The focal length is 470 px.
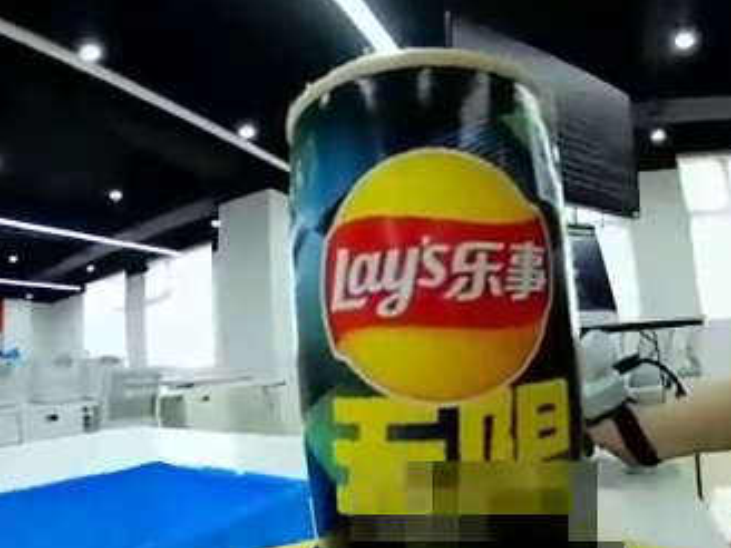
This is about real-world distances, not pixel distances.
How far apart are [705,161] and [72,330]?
27.493 feet

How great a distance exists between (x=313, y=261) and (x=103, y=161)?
15.131ft

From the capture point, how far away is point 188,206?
5.101m

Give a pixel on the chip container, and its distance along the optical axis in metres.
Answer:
[442, 428], 0.079 metres

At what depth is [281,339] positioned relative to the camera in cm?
443.5

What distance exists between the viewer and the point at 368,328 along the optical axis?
3.33 inches

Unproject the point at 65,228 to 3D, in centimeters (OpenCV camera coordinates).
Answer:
(-360.6, -62.3, 472.9)

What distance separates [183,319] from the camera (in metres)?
5.375

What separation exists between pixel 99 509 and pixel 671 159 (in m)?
5.206

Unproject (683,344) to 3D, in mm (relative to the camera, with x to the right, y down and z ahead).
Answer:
(2805, 584, 3442)

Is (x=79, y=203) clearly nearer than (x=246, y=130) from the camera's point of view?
No

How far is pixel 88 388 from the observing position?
225.0 centimetres

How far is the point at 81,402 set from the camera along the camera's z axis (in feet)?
7.173

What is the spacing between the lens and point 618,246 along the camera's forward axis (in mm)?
4138

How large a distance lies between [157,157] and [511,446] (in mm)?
4542

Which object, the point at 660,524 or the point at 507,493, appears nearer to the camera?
the point at 507,493

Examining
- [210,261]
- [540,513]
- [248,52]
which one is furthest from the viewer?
[210,261]

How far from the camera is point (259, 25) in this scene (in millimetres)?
2631
